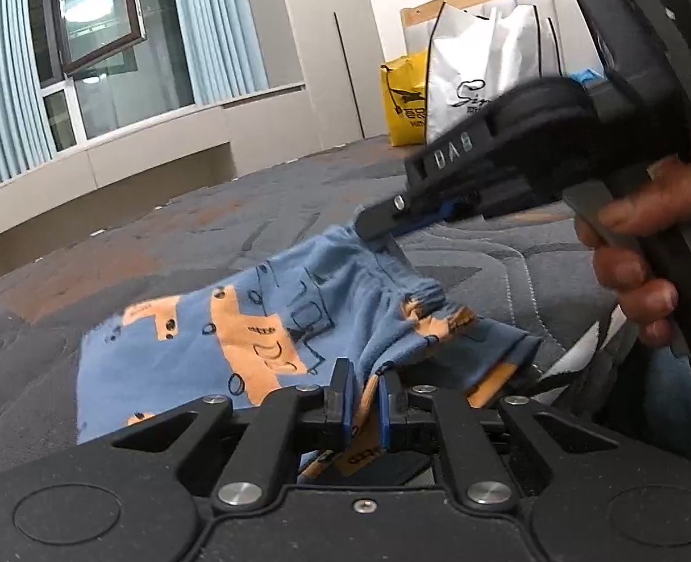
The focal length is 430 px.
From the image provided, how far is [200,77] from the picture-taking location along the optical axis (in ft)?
7.166

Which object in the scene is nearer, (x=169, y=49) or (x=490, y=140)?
(x=490, y=140)

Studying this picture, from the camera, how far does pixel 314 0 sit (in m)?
1.982

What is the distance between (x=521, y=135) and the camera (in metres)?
0.139

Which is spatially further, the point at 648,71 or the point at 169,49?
the point at 169,49

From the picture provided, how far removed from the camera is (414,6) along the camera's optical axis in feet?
6.133

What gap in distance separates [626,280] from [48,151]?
2.530 meters

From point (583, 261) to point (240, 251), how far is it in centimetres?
42.4

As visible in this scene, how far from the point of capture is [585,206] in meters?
0.167

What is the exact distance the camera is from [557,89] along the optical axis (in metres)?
0.132

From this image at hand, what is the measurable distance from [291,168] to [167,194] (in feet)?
3.426

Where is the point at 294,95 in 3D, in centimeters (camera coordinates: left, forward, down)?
(27.4, 207.1, -96.1)

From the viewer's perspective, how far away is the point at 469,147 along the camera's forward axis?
15.4 centimetres

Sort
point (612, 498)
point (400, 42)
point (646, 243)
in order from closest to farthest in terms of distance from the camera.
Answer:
1. point (612, 498)
2. point (646, 243)
3. point (400, 42)

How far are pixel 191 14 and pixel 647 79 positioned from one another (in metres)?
2.664

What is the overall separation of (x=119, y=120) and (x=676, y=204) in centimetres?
278.7

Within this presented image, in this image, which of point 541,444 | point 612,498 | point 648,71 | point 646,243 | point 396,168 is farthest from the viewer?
point 396,168

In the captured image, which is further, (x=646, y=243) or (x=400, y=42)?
(x=400, y=42)

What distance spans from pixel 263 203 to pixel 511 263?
2.098 ft

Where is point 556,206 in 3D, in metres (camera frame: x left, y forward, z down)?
(-0.241, 0.441, -0.084)

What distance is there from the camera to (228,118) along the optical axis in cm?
192.6

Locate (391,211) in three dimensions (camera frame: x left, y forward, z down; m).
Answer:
(-0.023, 0.214, -0.035)

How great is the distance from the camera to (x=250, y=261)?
50.6cm
